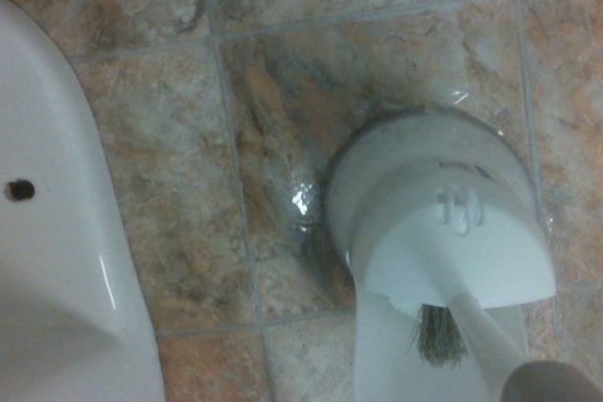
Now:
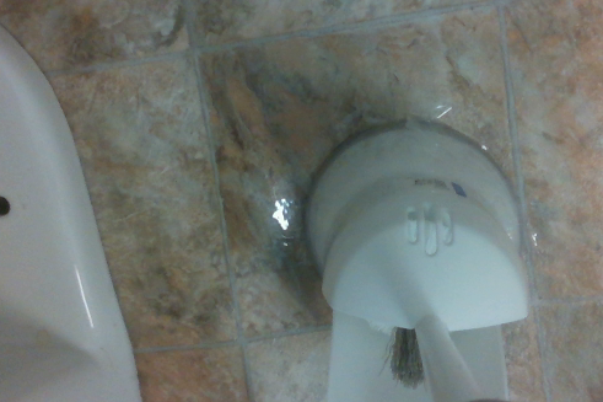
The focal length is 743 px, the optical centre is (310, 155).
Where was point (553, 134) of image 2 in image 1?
[569, 120]
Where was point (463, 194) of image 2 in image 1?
[488, 176]
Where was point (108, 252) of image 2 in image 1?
[130, 237]
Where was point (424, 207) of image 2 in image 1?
[452, 188]
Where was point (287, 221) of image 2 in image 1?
[306, 206]
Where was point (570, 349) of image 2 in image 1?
[584, 332]
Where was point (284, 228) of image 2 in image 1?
[303, 212]
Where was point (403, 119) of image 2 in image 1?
[421, 105]
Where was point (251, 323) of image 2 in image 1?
[270, 307]
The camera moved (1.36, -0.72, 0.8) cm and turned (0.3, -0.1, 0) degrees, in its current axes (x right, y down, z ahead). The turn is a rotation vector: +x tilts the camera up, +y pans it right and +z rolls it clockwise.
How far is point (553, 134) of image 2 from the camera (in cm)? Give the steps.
In image 1: (569, 120)
Lens distortion: small
Without the rotation = (569, 120) rotated by (-0.3, 0.1, 0) degrees = (570, 124)
Disparity in x = 570 - 553 = 17 px
Pixels from centre = 570 - 310 = 260 px
Depth = (focal length * move right - pixels from centre * move ahead) / disparity = (743 * 1.36 - 260 * 0.8) / 17 = (1010.48 - 208) / 17 = 802.48 / 17 = 47.2 cm
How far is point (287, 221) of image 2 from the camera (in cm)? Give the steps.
In image 1: (306, 206)
Lens distortion: small
Without the rotation = (306, 206) rotated by (-0.3, 0.1, 0) degrees = (307, 210)
Disparity in x = 307 - 287 = 20 px
Pixels from centre = 307 - 310 = -3 px
Depth = (focal length * move right - pixels from centre * move ahead) / disparity = (743 * 1.36 - (-3) * 0.8) / 20 = (1010.48 - (-2.4)) / 20 = 1012.88 / 20 = 50.6 cm
